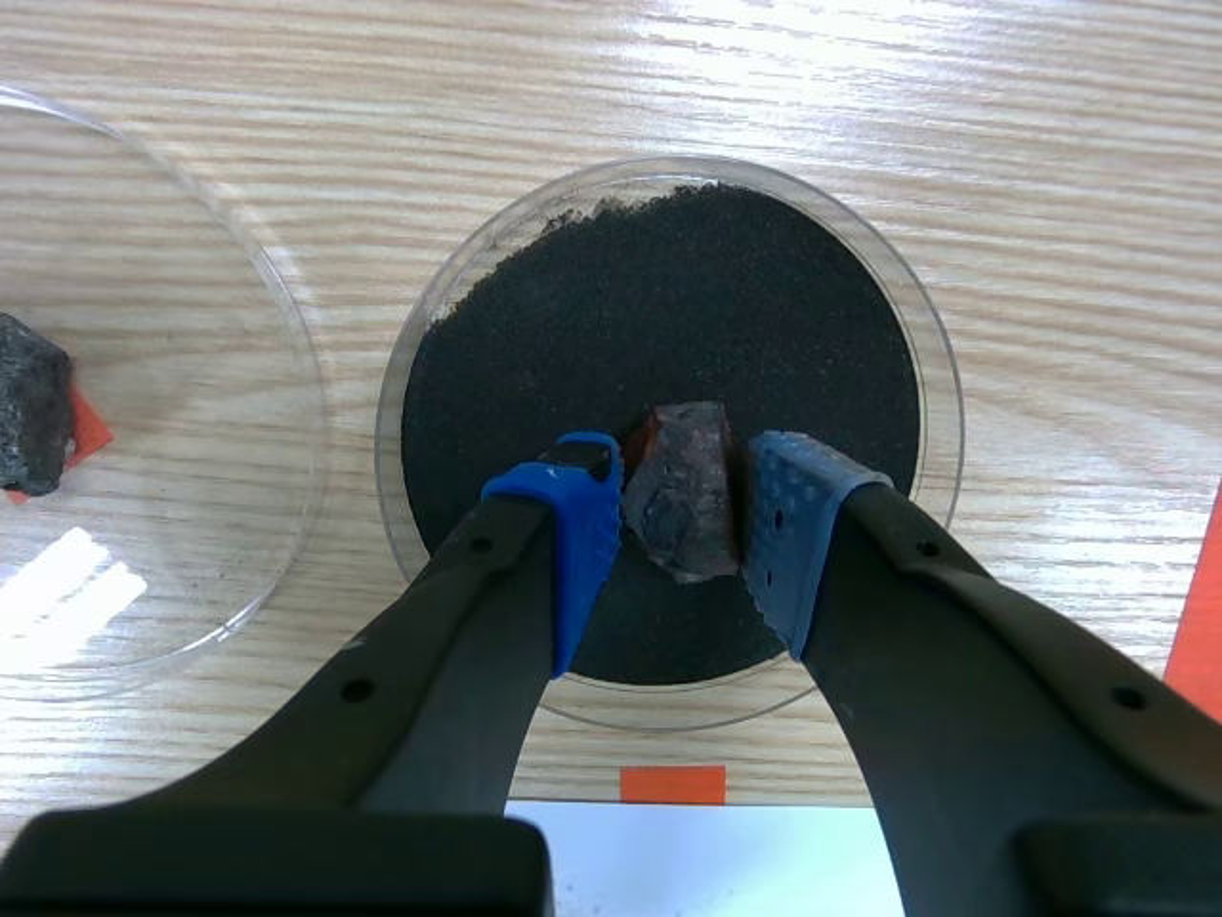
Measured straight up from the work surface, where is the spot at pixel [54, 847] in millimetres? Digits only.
79
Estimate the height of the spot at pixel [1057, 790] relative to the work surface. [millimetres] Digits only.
64
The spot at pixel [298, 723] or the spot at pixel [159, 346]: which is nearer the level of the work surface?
spot at pixel [159, 346]
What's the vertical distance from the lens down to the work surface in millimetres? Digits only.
124
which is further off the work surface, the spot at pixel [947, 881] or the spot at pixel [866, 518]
spot at pixel [947, 881]
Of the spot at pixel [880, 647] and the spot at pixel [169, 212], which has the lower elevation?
spot at pixel [169, 212]
